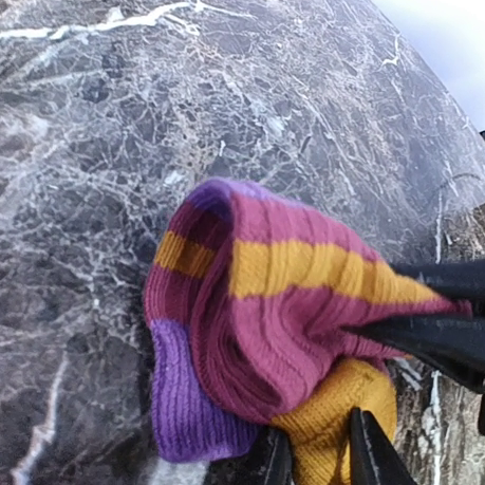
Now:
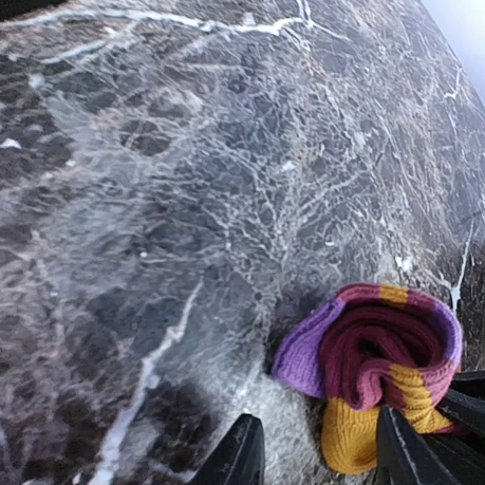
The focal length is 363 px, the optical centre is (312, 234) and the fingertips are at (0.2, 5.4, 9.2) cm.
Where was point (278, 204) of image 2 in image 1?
[162, 231]
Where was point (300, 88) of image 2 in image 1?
[186, 79]
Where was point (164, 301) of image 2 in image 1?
[21, 395]
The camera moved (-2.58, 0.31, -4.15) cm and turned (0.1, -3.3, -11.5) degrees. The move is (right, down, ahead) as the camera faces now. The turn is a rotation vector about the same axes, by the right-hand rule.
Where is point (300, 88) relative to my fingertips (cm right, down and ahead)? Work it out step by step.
Match in image 1: (186, 79)
Lens distortion: too large to triangulate
Depth by eye ≈ 18.6 cm
Right of the camera ≈ -0.6 cm
Down from the camera ≈ -7.9 cm
Offset = (right, down, depth) - fingertips = (-0.6, -7.9, 18.6) - (0.2, 5.4, 9.2) = (-0.8, -13.3, 9.4) cm
Would closing now pinch that exact spot? no
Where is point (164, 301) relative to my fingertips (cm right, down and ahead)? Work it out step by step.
Match in image 1: (21, 395)
Lens distortion: too large to triangulate
Depth by eye ≈ 10.7 cm
Right of the camera ≈ -4.7 cm
Down from the camera ≈ 2.1 cm
Offset = (right, down, depth) - fingertips = (-4.7, 2.1, 10.7) - (0.2, 5.4, 9.2) = (-4.9, -3.3, 1.5) cm
Would closing now pinch that exact spot? no
